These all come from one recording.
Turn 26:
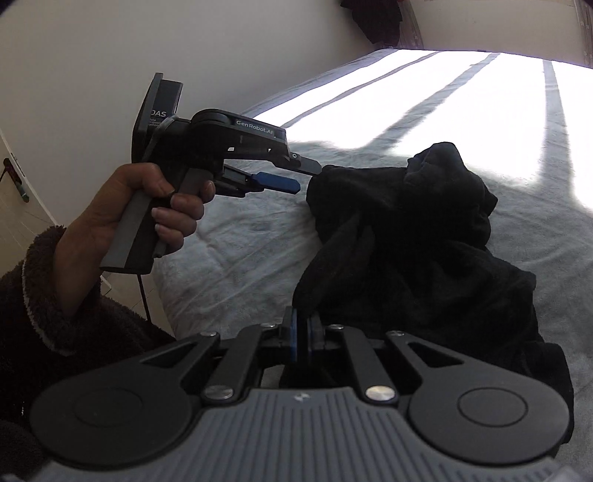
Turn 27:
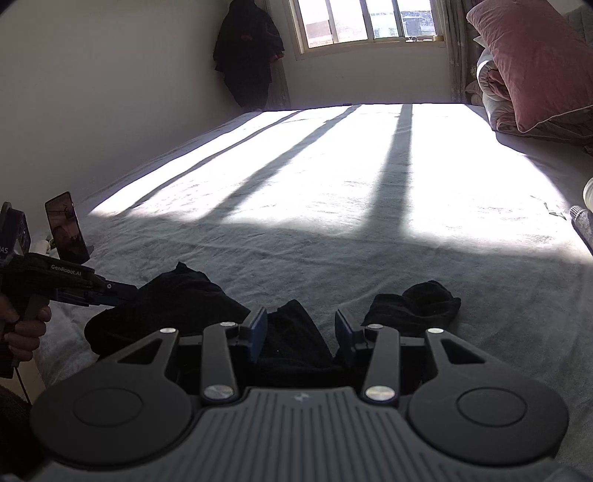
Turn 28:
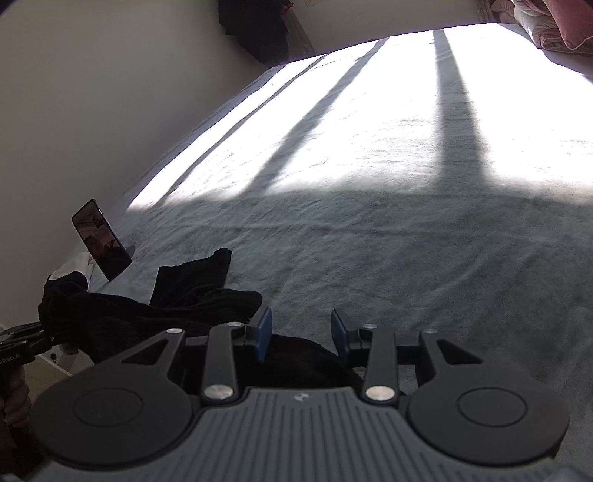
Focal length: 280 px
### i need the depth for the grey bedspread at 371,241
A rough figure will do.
24 centimeters

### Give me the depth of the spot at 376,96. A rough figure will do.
47 centimeters

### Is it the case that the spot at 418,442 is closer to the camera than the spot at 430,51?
yes

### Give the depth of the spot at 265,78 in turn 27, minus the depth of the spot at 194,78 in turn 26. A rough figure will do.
78 centimeters

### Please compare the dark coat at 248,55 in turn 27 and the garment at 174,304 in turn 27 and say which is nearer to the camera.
the garment

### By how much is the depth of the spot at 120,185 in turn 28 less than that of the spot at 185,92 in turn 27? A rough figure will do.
43 centimeters

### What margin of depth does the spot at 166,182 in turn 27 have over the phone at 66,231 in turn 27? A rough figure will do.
33 centimeters

